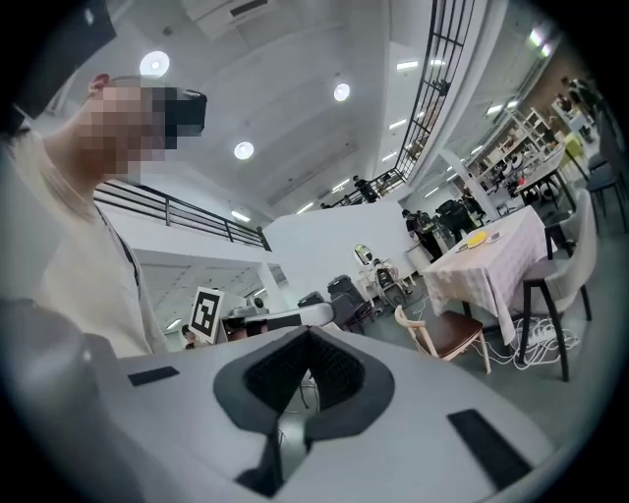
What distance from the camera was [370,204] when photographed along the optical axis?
12.938 ft

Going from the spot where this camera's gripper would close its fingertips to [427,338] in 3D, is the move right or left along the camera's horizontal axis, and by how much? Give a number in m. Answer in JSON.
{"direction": "right", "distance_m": 0.583}

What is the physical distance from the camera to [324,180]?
626.3 cm

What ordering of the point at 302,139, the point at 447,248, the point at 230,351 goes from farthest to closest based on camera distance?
the point at 302,139
the point at 447,248
the point at 230,351

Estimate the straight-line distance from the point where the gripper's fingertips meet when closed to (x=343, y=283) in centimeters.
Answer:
325.6

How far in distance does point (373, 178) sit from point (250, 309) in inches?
285.60

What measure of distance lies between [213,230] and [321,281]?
9.632 ft

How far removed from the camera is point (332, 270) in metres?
3.96

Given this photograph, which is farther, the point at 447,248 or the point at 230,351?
the point at 447,248

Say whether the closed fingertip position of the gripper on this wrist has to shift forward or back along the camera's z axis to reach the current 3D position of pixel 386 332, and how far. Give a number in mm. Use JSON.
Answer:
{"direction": "forward", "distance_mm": 1789}

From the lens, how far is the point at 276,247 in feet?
14.87

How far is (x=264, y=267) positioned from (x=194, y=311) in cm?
364.8

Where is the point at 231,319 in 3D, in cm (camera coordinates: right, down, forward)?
(-10.1, 8.4, 16.6)

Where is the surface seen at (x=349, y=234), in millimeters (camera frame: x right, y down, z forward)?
(1063, -536, 3979)

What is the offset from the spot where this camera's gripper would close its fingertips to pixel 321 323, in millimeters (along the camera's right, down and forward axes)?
(20, 27, 53)

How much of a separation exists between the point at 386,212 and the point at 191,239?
14.751 feet

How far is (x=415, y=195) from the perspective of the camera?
16.830ft

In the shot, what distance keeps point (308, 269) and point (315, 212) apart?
5.533 feet

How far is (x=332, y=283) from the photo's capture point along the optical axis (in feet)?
10.69

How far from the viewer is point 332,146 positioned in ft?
15.94

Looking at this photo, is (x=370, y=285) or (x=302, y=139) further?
(x=302, y=139)

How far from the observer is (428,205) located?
4979 millimetres

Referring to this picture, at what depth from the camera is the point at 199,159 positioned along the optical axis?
9.856ft

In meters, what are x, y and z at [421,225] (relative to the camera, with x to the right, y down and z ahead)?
(2.359, -0.606, 2.714)

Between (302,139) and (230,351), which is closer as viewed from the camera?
(230,351)

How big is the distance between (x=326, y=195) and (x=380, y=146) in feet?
10.40

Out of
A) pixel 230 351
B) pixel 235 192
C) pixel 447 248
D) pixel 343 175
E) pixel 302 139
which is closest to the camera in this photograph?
pixel 230 351
